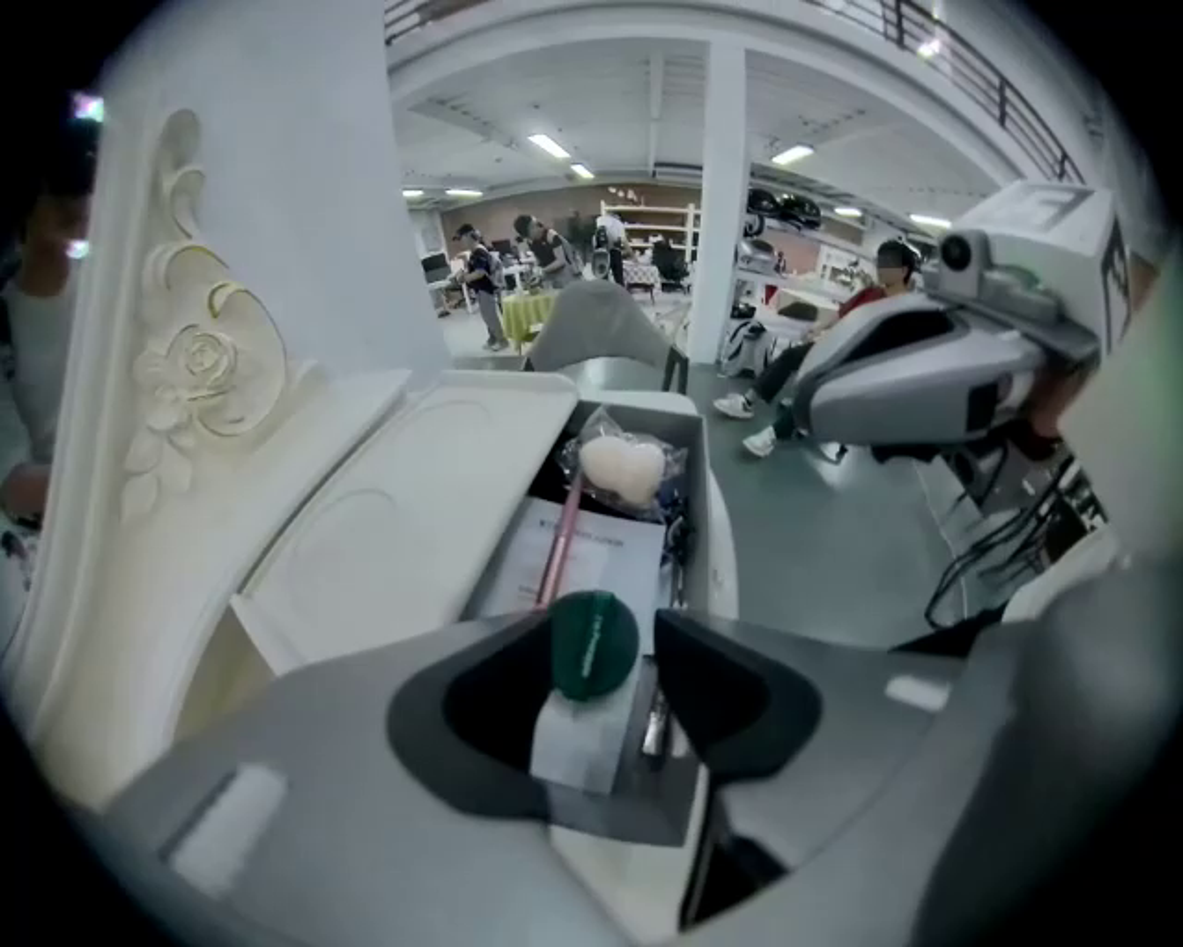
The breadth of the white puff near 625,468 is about thirty-four millimetres.
